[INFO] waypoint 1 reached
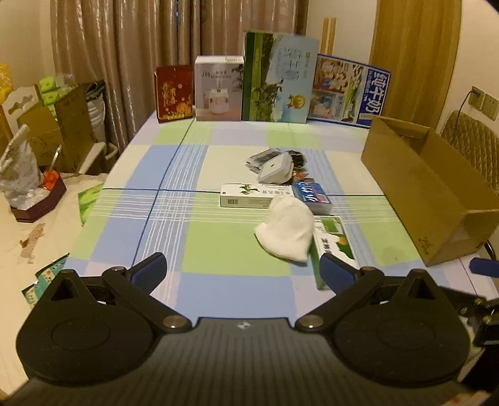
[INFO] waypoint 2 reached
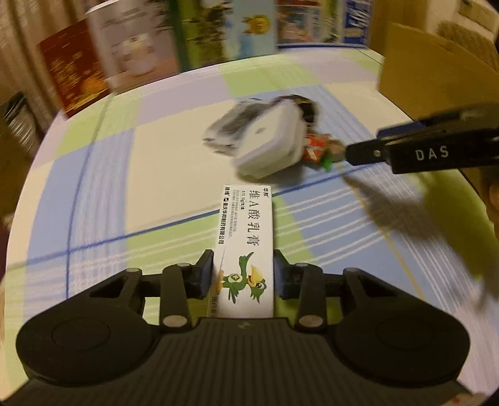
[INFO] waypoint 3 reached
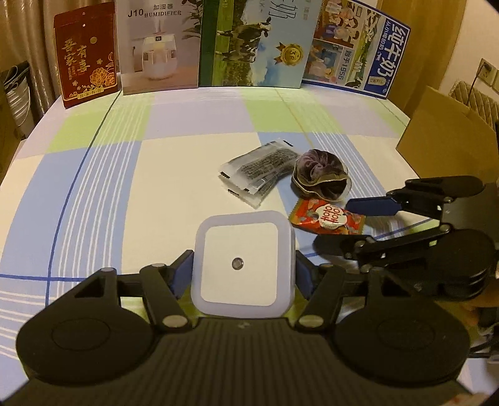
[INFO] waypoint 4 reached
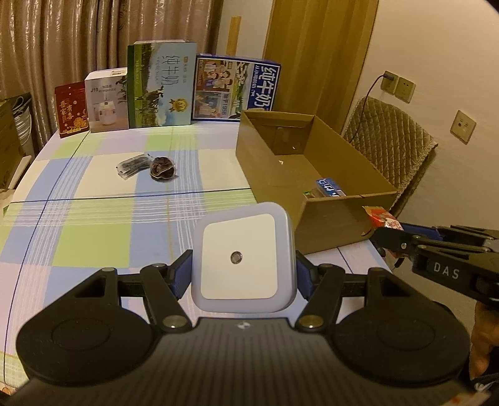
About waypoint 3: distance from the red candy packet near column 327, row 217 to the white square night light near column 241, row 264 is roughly 4 inches
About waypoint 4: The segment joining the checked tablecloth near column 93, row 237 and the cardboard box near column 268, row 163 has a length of 13 inches.
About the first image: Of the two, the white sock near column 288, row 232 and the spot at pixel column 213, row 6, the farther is the spot at pixel column 213, row 6.
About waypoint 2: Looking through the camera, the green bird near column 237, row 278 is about 5 inches away.
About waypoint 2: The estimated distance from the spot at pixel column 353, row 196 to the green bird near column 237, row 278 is 5 inches.
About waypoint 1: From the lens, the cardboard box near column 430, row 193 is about 12 inches away.
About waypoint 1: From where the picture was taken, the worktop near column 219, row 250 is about 13 inches away.
